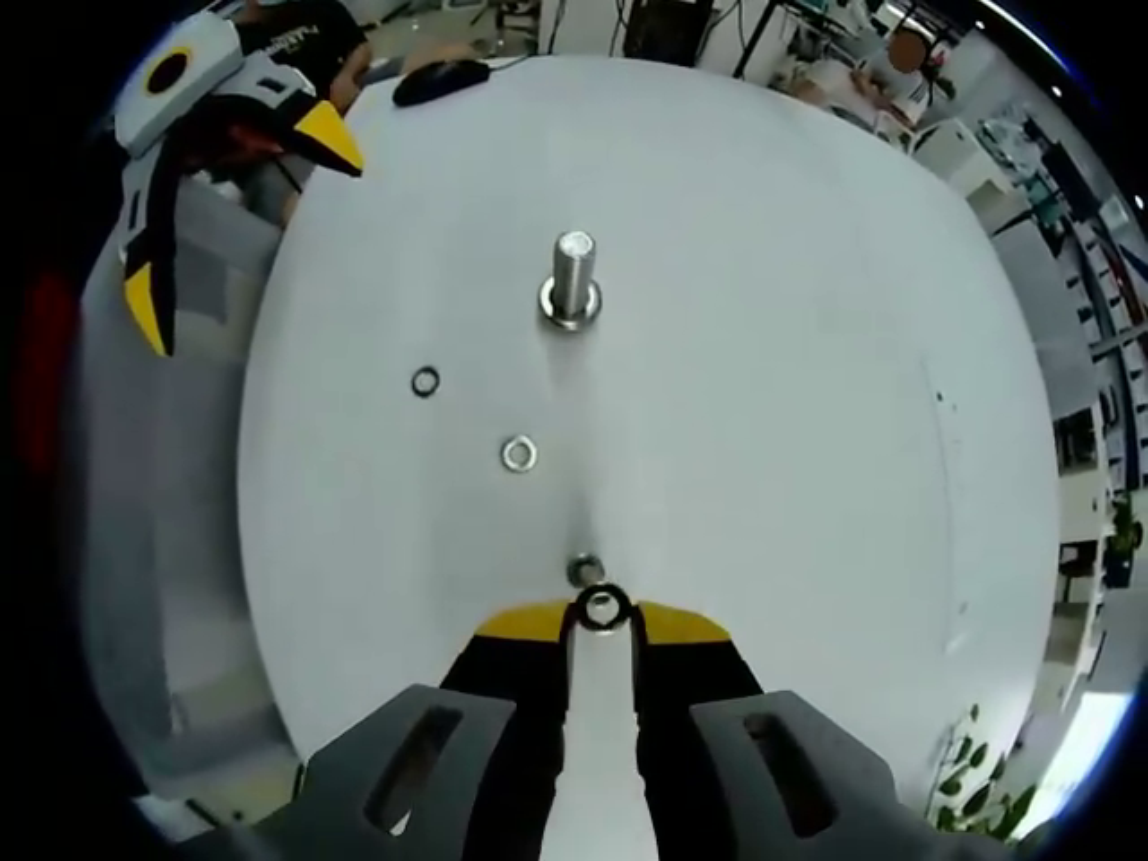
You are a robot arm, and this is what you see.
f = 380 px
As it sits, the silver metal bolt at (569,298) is 67 millimeters tall.
